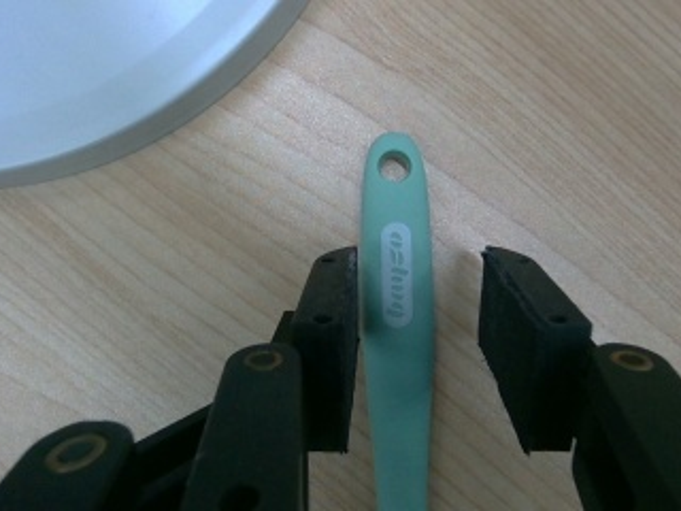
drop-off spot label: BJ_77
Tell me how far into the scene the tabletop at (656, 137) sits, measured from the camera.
113 mm
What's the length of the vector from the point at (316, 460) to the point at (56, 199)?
94 mm
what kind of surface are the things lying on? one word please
table
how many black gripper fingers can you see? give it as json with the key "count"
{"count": 2}
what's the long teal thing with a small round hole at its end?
a utensil handle
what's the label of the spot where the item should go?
it should go to the spot labelled BJ_77.
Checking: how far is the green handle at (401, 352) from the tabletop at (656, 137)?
87 mm
